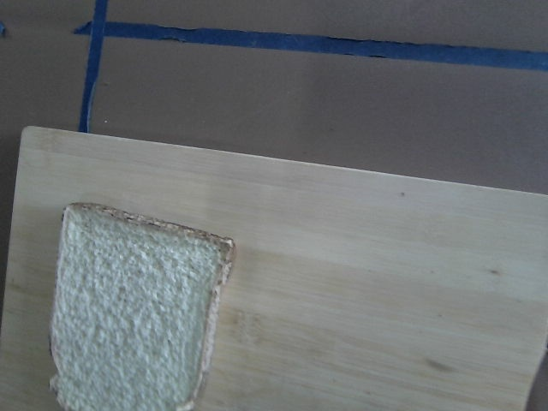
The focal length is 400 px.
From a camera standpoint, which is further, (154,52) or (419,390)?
(154,52)

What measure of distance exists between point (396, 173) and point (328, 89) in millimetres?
66

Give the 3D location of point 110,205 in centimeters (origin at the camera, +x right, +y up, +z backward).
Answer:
(-10.8, -0.1, -25.9)

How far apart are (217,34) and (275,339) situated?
197mm

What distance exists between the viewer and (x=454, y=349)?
0.707ft

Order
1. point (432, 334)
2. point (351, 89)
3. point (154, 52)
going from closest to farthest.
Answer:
point (432, 334)
point (351, 89)
point (154, 52)

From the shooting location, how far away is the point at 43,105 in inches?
11.36

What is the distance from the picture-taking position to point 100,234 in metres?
0.248

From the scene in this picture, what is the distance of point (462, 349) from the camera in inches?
8.45

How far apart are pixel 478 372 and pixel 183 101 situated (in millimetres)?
239

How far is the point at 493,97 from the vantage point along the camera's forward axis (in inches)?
8.80

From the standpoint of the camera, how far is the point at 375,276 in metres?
0.224

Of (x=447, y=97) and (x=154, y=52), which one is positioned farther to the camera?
(x=154, y=52)

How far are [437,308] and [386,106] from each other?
119mm

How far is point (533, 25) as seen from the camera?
219 millimetres

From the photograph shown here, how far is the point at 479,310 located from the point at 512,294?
0.018m

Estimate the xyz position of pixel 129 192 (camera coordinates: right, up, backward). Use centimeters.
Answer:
(-9.4, 0.8, -25.7)

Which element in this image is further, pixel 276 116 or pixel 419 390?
pixel 276 116

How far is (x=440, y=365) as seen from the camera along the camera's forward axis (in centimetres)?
21.7

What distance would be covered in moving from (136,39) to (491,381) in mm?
302

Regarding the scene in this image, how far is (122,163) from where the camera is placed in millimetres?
258

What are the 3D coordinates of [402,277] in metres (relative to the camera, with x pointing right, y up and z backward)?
(0.071, -0.041, -0.221)

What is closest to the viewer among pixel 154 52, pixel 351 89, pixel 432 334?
pixel 432 334
